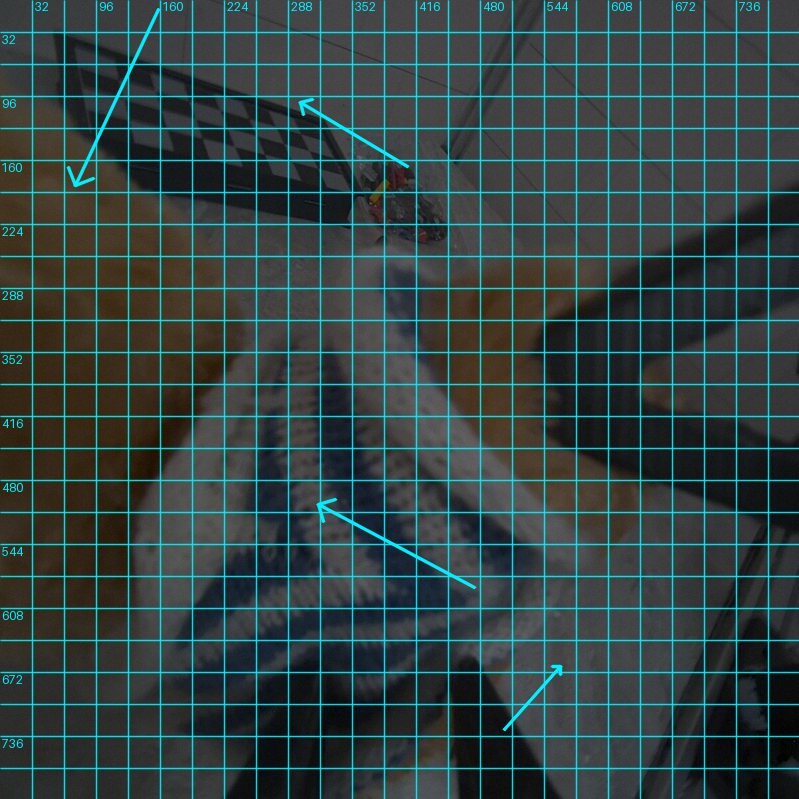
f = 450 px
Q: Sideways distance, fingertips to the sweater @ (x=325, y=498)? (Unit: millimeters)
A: Left by 8 mm.
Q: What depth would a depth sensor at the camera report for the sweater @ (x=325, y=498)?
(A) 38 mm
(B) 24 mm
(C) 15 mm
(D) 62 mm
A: D
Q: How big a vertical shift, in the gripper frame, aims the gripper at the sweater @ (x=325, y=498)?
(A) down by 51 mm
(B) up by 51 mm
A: B
